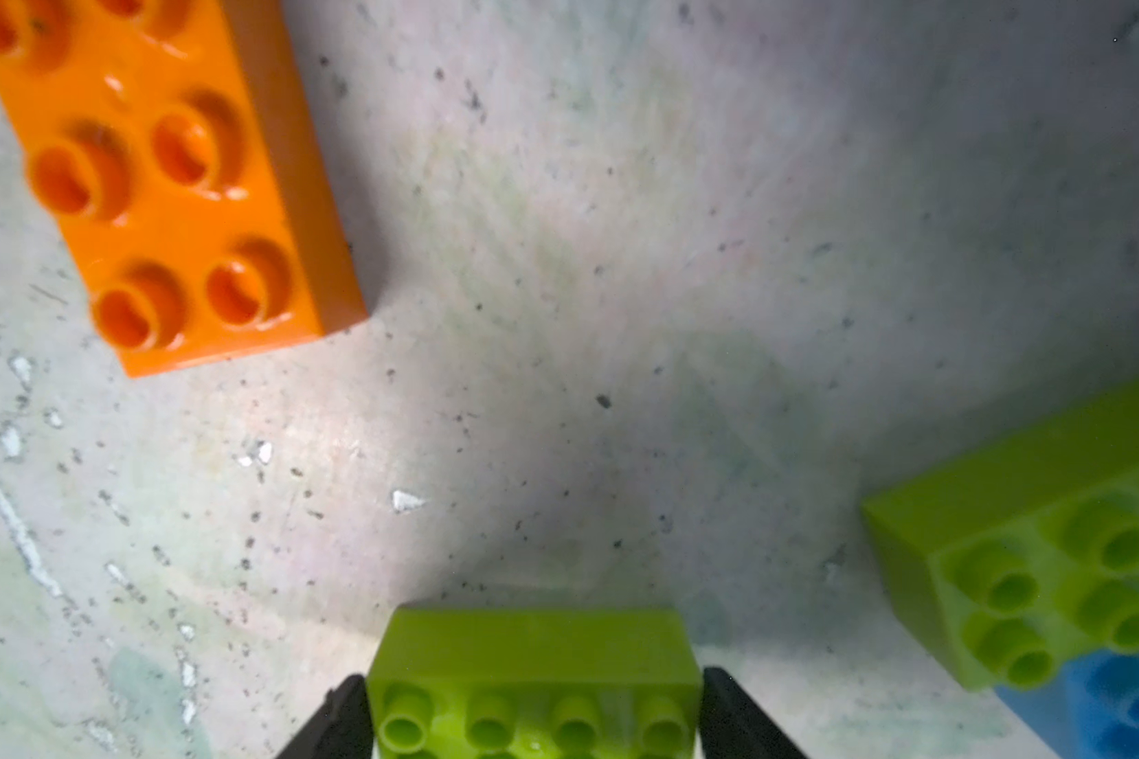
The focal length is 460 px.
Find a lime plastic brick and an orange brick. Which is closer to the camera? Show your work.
Lime plastic brick: pixel (524, 705), depth: about 8.6 cm
Orange brick: pixel (153, 98), depth: about 5.8 cm
Compare the depths: 5.8 < 8.6
Closer to the camera: orange brick
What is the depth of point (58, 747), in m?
0.12
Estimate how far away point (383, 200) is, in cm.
7.8
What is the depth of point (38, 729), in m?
0.12
